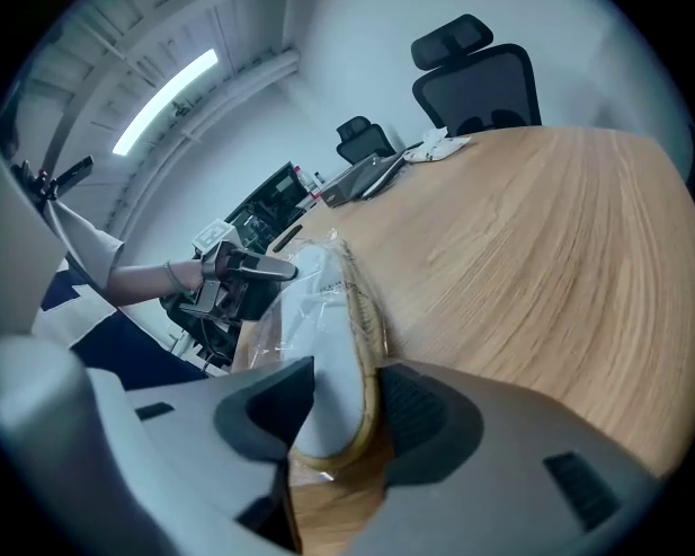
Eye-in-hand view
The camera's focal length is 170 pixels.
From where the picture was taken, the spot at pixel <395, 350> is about 0.117 m away.
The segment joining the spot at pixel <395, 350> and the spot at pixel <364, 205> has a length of 0.357 m.
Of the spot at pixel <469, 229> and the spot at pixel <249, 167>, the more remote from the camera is the spot at pixel <249, 167>.
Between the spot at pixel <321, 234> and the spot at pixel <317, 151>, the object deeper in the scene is the spot at pixel <317, 151>.
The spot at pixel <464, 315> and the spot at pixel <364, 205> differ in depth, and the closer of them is the spot at pixel <464, 315>.
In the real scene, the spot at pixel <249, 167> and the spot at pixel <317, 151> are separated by 1.095 m, point to point.
